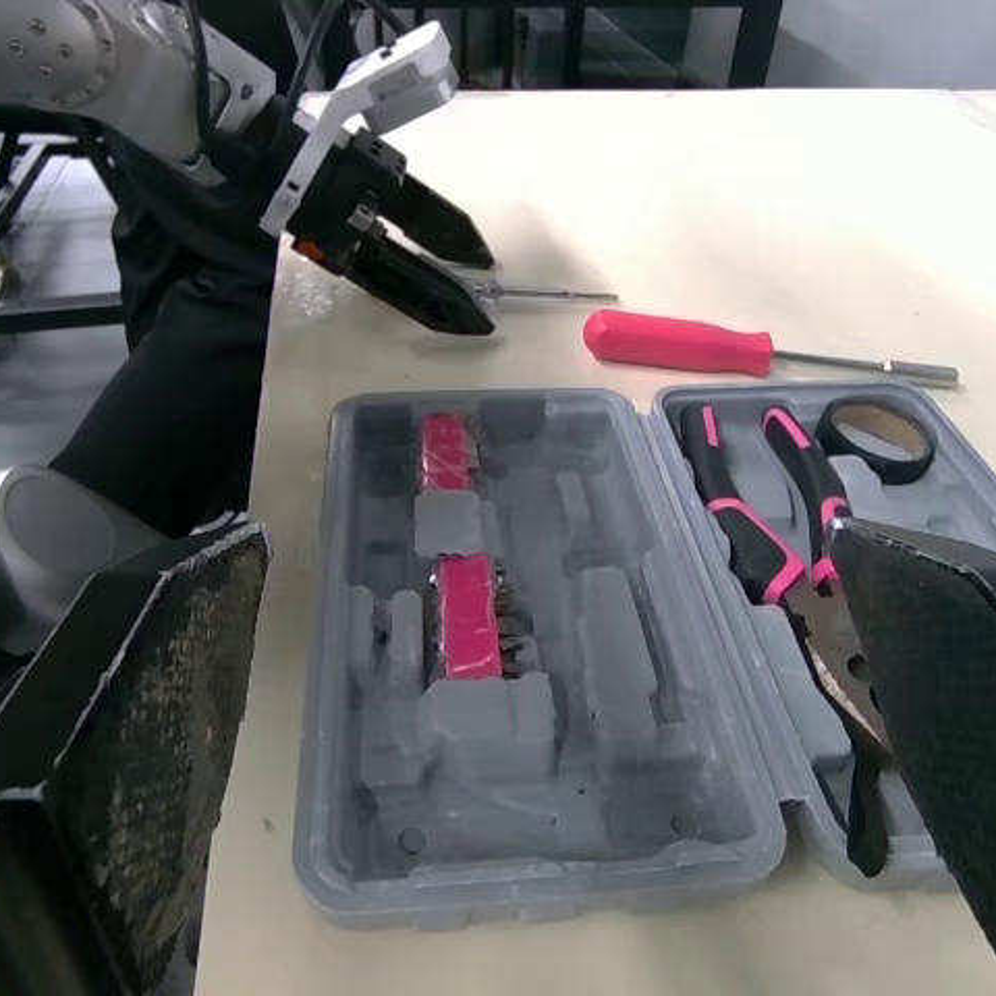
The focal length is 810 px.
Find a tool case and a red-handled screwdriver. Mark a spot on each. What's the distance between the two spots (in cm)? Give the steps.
Tool case: pixel (633, 772), depth ≈ 21.5 cm
Red-handled screwdriver: pixel (621, 337), depth ≈ 36.3 cm
Gap in the image plane ≈ 14.8 cm
Depth gap = 36.3 − 21.5 = 14.8 cm
Total distance = √(gap in the image plane² + depth gap²) = √(14.8² + 14.8²) = 20.9 cm
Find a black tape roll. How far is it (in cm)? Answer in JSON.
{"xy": [878, 420], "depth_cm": 31.9}
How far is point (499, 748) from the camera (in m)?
0.217
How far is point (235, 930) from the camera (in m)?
0.190
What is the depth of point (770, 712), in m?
0.222
